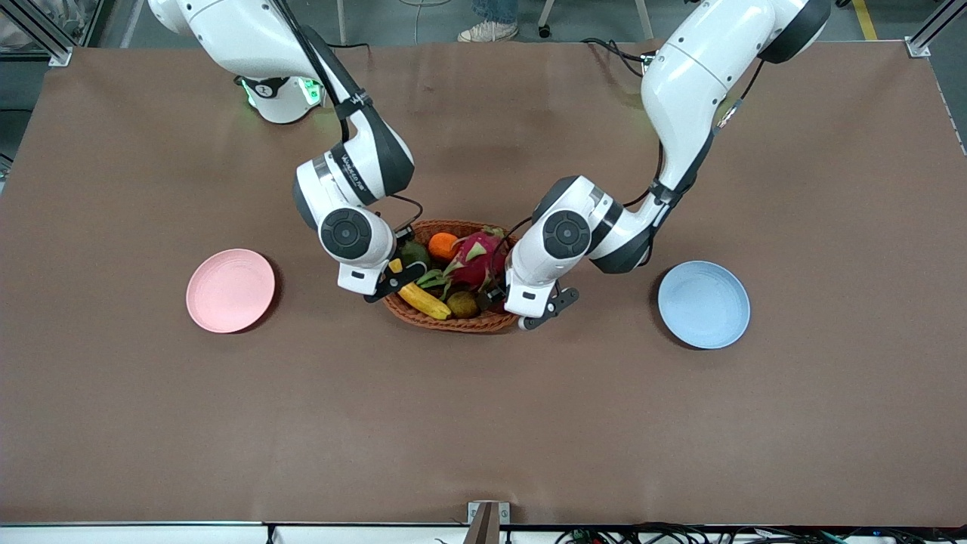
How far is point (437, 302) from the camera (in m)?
1.065
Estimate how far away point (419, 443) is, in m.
1.014
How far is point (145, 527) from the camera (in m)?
0.966
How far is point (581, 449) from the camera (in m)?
1.003
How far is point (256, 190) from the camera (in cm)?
122.8
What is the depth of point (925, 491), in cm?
95.9
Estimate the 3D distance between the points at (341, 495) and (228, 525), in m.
0.220
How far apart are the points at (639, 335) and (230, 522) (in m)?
0.908
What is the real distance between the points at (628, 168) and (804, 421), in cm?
67.3
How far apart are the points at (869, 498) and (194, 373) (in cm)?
138.8
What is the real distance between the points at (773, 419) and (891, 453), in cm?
22.3
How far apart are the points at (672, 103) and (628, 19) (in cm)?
210.9
